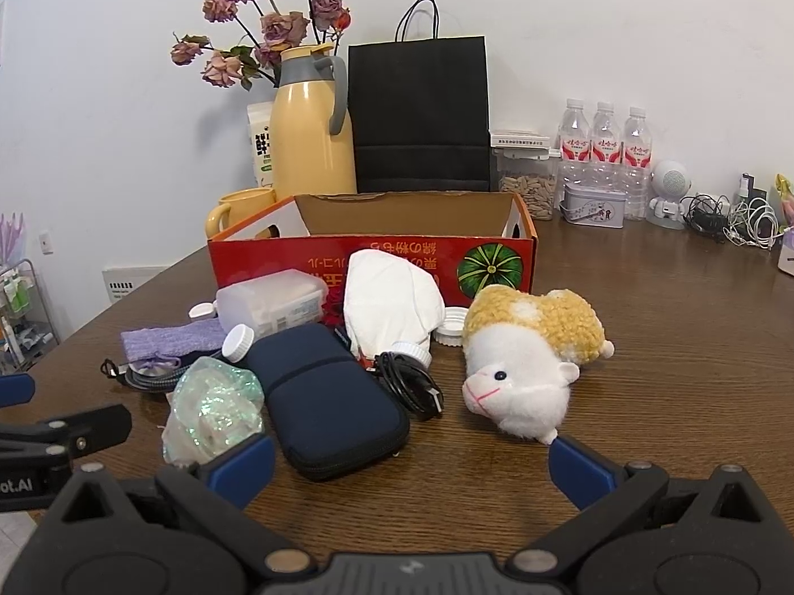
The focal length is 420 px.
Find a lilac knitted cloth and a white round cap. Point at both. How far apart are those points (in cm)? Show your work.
Lilac knitted cloth: at (143, 344), depth ≈ 28.2 cm
White round cap: at (400, 347), depth ≈ 28.9 cm
Offset in the image plane ≈ 20.3 cm
Depth offset = 28.9 - 28.2 = 0.7 cm
Straight-line distance = √(offset in the image plane² + depth offset²) = √(20.3² + 0.7²) = 20.3 cm
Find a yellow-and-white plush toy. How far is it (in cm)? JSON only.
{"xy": [526, 347], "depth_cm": 24.1}
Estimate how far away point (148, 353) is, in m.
0.272
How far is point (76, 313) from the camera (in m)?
1.278
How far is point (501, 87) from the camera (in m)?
0.706
